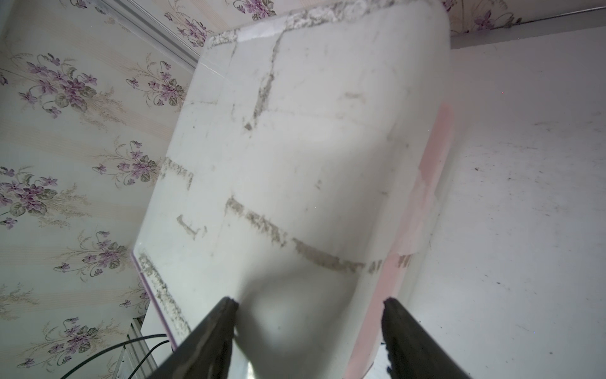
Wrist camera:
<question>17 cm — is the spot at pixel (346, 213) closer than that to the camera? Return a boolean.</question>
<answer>true</answer>
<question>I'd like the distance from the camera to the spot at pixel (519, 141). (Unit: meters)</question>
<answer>0.229 m</answer>
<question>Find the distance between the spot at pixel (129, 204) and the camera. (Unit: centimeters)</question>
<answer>57.6 cm</answer>
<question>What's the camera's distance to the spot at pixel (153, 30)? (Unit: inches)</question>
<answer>20.3 in</answer>
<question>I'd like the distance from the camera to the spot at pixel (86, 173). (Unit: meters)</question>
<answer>0.505 m</answer>
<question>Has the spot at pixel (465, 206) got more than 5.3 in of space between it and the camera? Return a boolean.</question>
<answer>true</answer>
